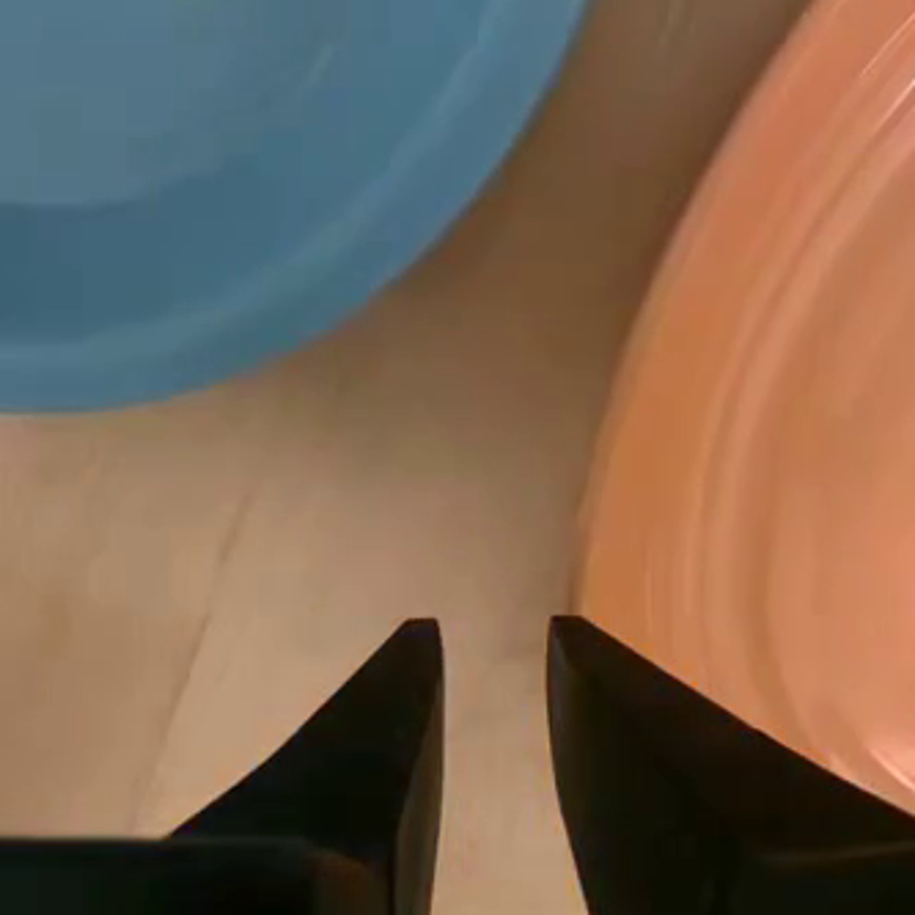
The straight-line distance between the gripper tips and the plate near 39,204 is 7.9 centimetres.
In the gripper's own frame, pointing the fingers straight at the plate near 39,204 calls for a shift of 5.5 centimetres to the left and 5.3 centimetres up.
